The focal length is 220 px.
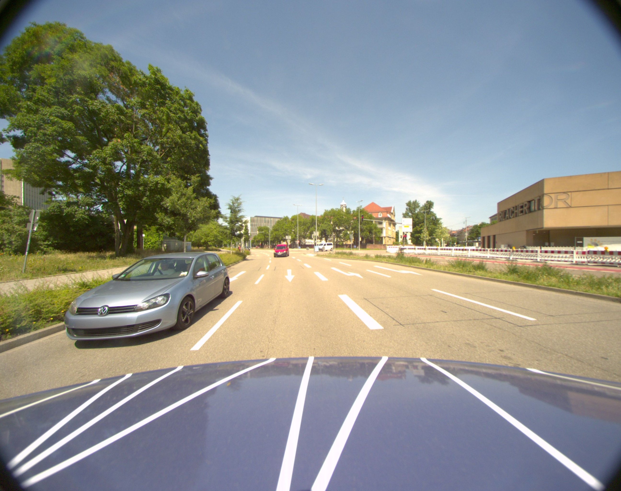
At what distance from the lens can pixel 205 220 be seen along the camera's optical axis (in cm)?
1229

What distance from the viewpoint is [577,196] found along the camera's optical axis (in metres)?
19.7

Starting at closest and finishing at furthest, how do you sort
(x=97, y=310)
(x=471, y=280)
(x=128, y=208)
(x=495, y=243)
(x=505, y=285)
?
1. (x=97, y=310)
2. (x=505, y=285)
3. (x=471, y=280)
4. (x=128, y=208)
5. (x=495, y=243)

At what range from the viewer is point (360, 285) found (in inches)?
352

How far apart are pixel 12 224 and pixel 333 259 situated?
28068 mm

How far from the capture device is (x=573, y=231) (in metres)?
22.4

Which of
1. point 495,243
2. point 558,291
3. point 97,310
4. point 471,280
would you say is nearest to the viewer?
point 97,310

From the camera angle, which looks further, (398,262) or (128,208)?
(128,208)

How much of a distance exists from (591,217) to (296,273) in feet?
88.2

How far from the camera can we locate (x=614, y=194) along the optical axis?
61.6 ft

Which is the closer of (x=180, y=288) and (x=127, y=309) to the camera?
(x=127, y=309)

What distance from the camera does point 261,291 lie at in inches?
325

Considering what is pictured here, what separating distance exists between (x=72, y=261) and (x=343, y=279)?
19.4 metres

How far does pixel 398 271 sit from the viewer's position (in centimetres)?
1296

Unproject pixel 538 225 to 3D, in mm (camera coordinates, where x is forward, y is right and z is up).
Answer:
(21648, 22477, 2264)

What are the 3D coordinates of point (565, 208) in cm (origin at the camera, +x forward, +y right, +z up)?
(2013, 2339, 366)

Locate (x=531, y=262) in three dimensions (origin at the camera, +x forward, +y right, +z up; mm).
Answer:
(18865, 18983, -1250)

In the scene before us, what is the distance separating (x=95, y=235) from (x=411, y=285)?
3339 cm

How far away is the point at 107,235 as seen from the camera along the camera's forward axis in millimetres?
25597

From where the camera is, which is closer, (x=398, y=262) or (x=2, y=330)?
(x=2, y=330)

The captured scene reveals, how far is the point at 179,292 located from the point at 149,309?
671mm

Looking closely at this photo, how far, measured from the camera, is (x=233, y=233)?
74.7ft

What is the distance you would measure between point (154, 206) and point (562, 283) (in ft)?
78.5
